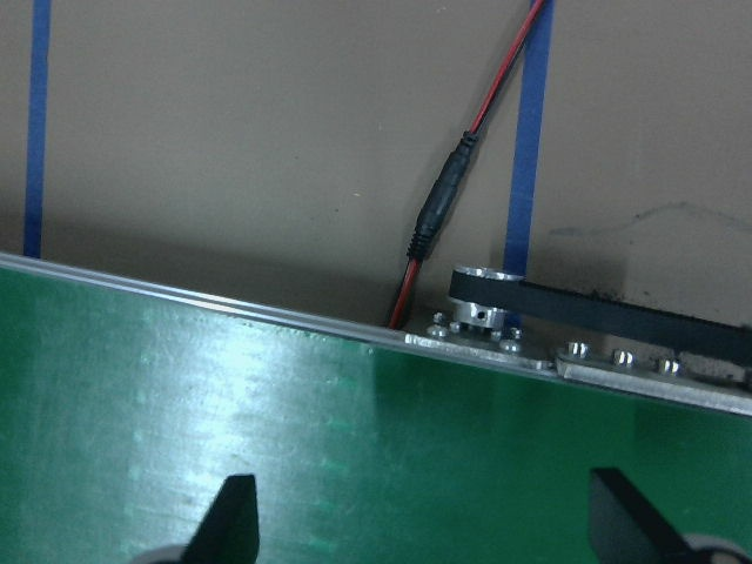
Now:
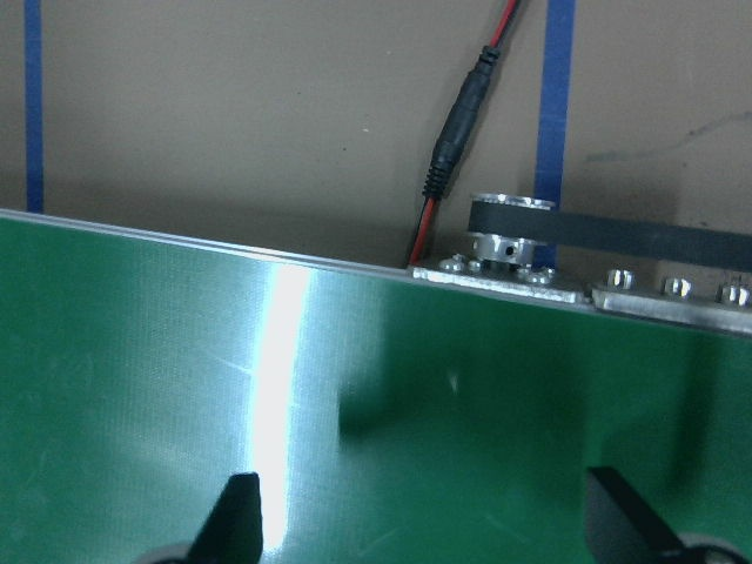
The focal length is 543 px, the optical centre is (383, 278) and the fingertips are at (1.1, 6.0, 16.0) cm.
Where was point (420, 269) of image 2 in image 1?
[411, 335]
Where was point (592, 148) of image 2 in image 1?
[555, 224]
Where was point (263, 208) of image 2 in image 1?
[259, 259]
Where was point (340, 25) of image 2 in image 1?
[336, 100]
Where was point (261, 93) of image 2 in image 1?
[261, 154]
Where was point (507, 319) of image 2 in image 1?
[483, 382]
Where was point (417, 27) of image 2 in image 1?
[406, 108]
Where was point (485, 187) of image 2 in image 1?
[462, 253]
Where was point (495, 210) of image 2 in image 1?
[473, 282]
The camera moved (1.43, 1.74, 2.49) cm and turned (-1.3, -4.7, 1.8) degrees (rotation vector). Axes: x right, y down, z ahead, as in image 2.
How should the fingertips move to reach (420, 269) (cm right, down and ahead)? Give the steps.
In image 1: (411, 335)
Lens distortion: small
Without the rotation = (411, 335) rotated by (1.3, 4.7, -1.8) degrees = (457, 321)
Disparity in y = 321 − 269 = 52 px
Pixels from centre = 321 − 278 = 43 px
Depth = (focal length × move down − pixels from centre × move ahead) ÷ disparity = (543 × 1.74 − 43 × 2.49) ÷ 52 = (944.82 − 107.07) ÷ 52 = 837.75 ÷ 52 = 16.1 cm
Right of the camera = (x − centre x) × depth ÷ focal length = (420 − 383) × 16.1 ÷ 543 = 1.1 cm
Down from the camera = (y − centre y) × depth ÷ focal length = (269 − 278) × 16.1 ÷ 543 = -0.3 cm
Offset = (right, down, depth) − fingertips = (1.1, -0.3, 16.1) − (1.1, 6.0, 16.0) = (0.0, -6.3, 0.1) cm
Between the fingers? no
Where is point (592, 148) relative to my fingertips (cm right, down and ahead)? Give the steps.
In image 1: (555, 224)
Lens distortion: small
Without the rotation = (555, 224) rotated by (1.3, 4.7, -1.8) degrees = (604, 203)
Disparity in y = 203 − 148 = 55 px
Pixels from centre = 203 − 278 = -75 px
Depth = (focal length × move down − pixels from centre × move ahead) ÷ disparity = (543 × 1.74 − (-75) × 2.49) ÷ 55 = (944.82 − (-186.75)) ÷ 55 = 1131.57 ÷ 55 = 20.6 cm
Right of the camera = (x − centre x) × depth ÷ focal length = (592 − 383) × 20.6 ÷ 543 = 7.9 cm
Down from the camera = (y − centre y) × depth ÷ focal length = (148 − 278) × 20.6 ÷ 543 = -4.9 cm
Offset = (right, down, depth) − fingertips = (7.9, -4.9, 20.6) − (1.1, 6.0, 16.0) = (6.8, -10.9, 4.6) cm
Between the fingers? no
